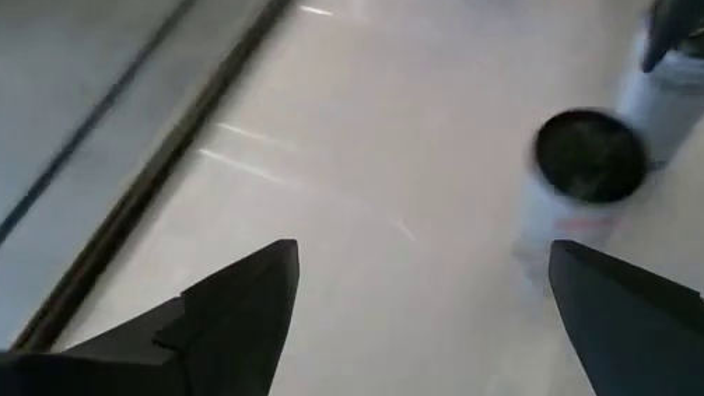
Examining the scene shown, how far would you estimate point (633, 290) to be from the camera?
75mm

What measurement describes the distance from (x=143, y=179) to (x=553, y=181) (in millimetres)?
396

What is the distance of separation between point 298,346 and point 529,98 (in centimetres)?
29.6

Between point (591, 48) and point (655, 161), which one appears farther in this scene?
point (591, 48)

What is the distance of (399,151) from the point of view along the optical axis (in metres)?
0.418

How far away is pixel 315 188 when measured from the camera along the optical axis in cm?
42.4

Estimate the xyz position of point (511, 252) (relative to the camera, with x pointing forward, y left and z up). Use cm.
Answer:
(35.1, -12.6, -4.3)

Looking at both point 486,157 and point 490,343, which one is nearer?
point 490,343

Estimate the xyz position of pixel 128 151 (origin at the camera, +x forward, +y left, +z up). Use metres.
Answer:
(1.698, 0.805, 0.168)

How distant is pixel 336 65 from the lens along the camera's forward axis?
1.588 ft

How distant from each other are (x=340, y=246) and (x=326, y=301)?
47 mm

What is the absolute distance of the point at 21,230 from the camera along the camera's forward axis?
1.674 m

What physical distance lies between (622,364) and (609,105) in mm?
372

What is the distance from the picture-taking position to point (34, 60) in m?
2.067

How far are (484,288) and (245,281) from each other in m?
0.295

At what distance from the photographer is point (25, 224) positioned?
66.05 inches

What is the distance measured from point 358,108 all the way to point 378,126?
3.2cm

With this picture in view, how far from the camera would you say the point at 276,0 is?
1.755 ft

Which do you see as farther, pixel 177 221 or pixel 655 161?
pixel 177 221

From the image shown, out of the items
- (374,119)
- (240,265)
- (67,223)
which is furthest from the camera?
(67,223)

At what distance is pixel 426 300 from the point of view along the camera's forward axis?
13.92 inches

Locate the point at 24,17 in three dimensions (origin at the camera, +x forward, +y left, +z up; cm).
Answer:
(223.1, 154.2, 85.5)

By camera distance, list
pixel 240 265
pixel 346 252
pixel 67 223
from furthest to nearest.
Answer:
1. pixel 67 223
2. pixel 346 252
3. pixel 240 265
